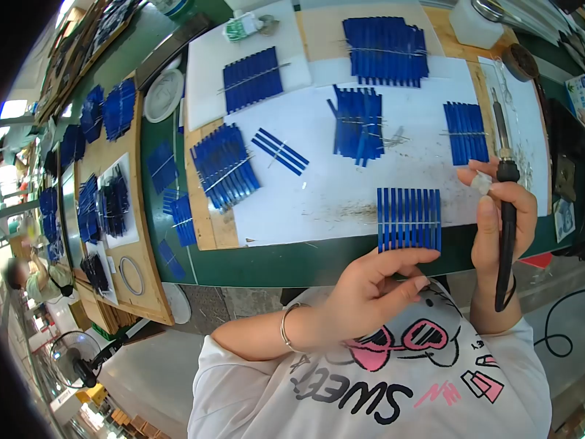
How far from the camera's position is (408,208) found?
0.199 metres

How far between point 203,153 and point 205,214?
2.97 inches

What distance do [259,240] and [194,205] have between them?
10.2 centimetres

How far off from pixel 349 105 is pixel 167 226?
31.3 cm

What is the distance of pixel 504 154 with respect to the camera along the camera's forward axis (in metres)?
0.117

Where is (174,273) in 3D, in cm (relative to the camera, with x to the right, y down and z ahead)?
(-20.4, 8.9, 34.0)

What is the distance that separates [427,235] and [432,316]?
0.122 meters

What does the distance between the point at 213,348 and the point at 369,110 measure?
0.350 metres

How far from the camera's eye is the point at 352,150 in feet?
0.689

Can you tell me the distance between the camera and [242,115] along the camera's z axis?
9.28 inches

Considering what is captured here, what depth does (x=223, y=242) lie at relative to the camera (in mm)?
269

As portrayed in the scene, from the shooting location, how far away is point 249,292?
1194mm

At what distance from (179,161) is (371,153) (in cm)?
26.9

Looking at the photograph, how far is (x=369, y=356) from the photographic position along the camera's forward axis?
0.199 metres

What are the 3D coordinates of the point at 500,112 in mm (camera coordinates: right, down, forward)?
(170, -95, 111)

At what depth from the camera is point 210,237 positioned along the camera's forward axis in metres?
0.274

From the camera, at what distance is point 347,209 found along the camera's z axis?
22.3cm

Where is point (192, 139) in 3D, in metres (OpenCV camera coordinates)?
(-0.132, -0.102, 0.259)
